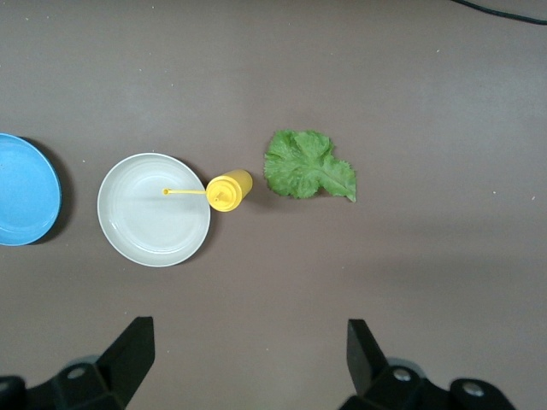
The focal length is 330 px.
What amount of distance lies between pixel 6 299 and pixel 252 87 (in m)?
0.617

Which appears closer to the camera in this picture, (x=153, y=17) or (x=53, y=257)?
(x=153, y=17)

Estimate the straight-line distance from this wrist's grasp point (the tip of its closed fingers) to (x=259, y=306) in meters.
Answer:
0.461

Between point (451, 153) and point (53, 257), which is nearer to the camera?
point (451, 153)

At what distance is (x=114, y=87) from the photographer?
555 mm

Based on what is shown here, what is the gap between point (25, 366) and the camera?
2.149 feet

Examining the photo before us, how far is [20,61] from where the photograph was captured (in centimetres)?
55.6

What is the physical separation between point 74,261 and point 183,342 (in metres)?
0.254

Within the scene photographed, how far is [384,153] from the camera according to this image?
550 mm

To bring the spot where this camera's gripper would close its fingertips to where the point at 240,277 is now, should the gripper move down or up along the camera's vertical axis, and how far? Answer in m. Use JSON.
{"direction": "down", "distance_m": 0.069}

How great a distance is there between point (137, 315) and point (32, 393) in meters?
0.573

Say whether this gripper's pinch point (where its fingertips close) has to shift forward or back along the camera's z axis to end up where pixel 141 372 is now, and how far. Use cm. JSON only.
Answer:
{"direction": "back", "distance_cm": 2.8}

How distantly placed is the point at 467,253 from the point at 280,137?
0.381 metres

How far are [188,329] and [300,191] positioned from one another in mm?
338

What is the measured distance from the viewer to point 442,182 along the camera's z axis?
55.2 cm

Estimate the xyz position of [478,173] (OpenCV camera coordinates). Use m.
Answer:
(0.337, -0.054, 0.547)

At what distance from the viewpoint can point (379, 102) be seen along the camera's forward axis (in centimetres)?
53.6

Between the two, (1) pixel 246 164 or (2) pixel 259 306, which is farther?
(2) pixel 259 306

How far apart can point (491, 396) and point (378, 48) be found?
0.537 metres

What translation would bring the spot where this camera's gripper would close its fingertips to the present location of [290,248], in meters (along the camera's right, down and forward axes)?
(0.036, 0.014, 0.422)

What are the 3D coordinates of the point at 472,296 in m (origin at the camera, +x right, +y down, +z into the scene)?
(0.350, 0.161, 0.583)

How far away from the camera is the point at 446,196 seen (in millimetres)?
556

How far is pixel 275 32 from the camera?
526mm

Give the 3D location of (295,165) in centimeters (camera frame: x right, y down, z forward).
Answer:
(3.2, -6.8, 54.8)

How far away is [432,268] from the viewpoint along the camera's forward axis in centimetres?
57.8
